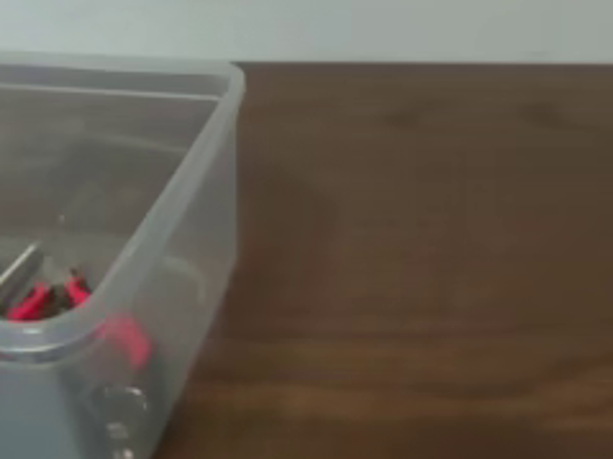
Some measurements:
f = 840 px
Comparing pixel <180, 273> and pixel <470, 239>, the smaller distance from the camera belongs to pixel <180, 273>.
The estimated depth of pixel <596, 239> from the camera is 41.5 centimeters.
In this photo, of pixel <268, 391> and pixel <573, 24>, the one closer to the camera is pixel <268, 391>.
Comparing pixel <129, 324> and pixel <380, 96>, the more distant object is pixel <380, 96>.
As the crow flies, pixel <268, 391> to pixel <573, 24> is 37.7 centimeters.
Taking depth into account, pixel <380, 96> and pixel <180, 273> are 29.5 centimeters apart.
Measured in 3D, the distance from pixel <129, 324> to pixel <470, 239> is 21.0 centimeters.
